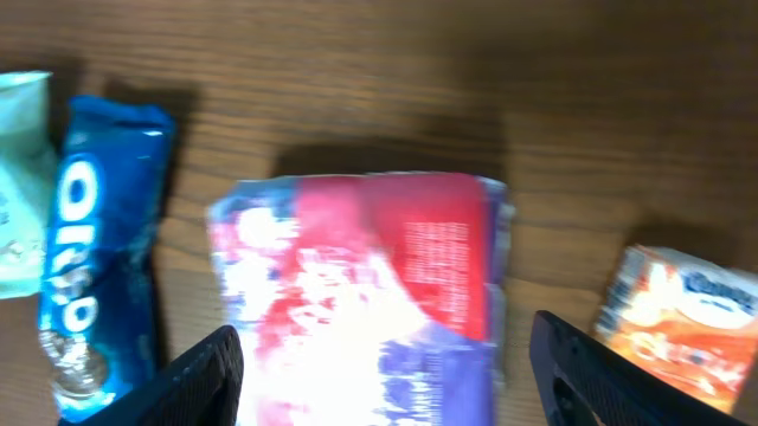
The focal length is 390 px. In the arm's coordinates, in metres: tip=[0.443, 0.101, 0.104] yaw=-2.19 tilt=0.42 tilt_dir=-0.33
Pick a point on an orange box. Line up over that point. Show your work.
Orange box: at (678, 323)
Going straight down, the gripper lands at: (394, 297)
Error right in the picture: about 0.117 m
Error up in the picture: about -0.012 m
Picture right, in the arm's axes = (cos(yaw), sin(yaw)) = (cos(-2.19), sin(-2.19)) = (-0.580, -0.814)
Picture up, in the arm's axes = (-sin(yaw), cos(yaw)) = (0.814, -0.580)
Move = error right * picture right + error up * picture up = 0.117 * (-0.580, -0.814) + (-0.012) * (0.814, -0.580) = (-0.078, -0.088) m
Target = tip + move = (0.443, 0.101) + (-0.078, -0.088) = (0.365, 0.013) m
Length of the move = sqrt((-0.078)^2 + (-0.088)^2) = 0.118 m
Lined up before the move (within 0.02 m)? 0.118 >= 0.02, so no
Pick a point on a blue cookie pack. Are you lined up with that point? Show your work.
Blue cookie pack: at (96, 297)
Going straight down, the gripper lands at: (394, 297)
Error right in the picture: about -0.149 m
Error up in the picture: about -0.012 m
Picture right, in the arm's axes = (cos(yaw), sin(yaw)) = (cos(-2.19), sin(-2.19)) = (-0.580, -0.814)
Picture up, in the arm's axes = (-sin(yaw), cos(yaw)) = (0.814, -0.580)
Move = error right * picture right + error up * picture up = -0.149 * (-0.580, -0.814) + (-0.012) * (0.814, -0.580) = (0.077, 0.128) m
Target = tip + move = (0.443, 0.101) + (0.077, 0.128) = (0.520, 0.229) m
Length of the move = sqrt(0.077^2 + 0.128^2) = 0.149 m
Lined up (within 0.02 m)? 0.149 >= 0.02, so no
